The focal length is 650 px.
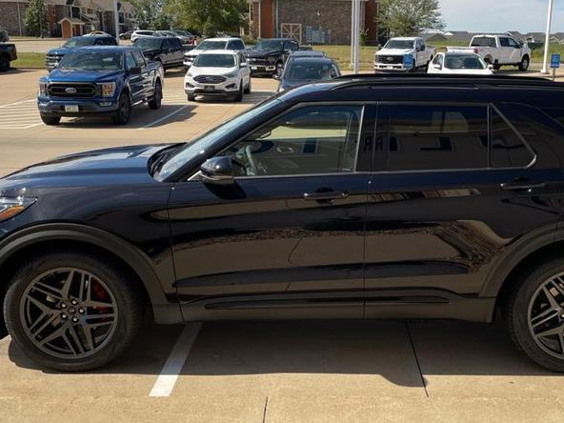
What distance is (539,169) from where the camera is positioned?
144 inches

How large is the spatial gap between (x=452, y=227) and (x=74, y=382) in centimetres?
234

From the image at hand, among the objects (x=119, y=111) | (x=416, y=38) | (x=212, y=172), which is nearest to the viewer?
(x=212, y=172)

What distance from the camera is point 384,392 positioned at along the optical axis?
3661 mm

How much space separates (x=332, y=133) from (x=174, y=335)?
1.76 meters

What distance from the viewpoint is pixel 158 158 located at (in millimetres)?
4383

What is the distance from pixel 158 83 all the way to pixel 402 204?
16.3 m

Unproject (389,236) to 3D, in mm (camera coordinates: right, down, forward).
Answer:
(606, 142, 3653)

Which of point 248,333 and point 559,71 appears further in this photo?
point 559,71

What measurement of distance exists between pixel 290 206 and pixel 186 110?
16031 mm

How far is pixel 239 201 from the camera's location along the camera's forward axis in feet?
12.1

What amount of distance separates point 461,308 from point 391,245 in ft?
1.89

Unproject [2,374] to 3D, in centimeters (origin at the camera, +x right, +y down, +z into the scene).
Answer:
(-163, 95, 399)

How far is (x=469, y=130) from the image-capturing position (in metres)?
3.72

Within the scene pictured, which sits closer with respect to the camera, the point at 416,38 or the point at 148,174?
the point at 148,174

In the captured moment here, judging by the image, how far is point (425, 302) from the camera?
3.75 metres

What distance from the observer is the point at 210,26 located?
65242 mm

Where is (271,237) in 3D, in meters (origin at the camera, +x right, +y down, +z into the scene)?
(-0.06, 0.15, 3.69)

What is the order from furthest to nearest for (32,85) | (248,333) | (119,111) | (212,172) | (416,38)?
(416,38)
(32,85)
(119,111)
(248,333)
(212,172)

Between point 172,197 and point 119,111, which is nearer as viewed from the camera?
point 172,197

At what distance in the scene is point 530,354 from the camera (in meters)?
3.81

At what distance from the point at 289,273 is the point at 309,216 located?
36cm

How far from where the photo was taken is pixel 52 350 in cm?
398
